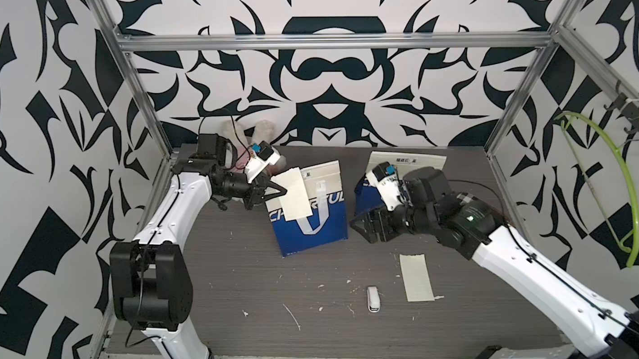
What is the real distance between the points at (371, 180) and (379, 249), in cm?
36.1
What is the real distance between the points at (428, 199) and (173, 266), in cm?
40.2
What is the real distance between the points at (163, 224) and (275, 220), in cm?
36.0
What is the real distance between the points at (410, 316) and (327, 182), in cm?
39.7
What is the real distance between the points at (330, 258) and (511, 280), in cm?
53.0
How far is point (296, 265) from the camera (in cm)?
94.8
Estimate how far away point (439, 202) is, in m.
0.560
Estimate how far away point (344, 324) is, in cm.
85.2
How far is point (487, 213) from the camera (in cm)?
52.9
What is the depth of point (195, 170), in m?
0.633
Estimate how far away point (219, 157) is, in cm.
73.9
